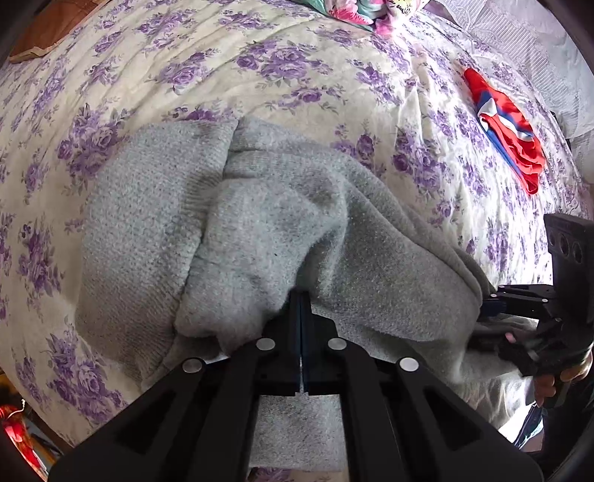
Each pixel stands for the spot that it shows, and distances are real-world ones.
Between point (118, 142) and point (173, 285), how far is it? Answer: 114 millimetres
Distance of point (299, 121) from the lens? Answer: 142 millimetres
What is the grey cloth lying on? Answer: a floral sheet
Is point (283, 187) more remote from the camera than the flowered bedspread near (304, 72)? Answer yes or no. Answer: no
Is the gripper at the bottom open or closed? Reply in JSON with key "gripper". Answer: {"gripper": "closed"}
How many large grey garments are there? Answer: one
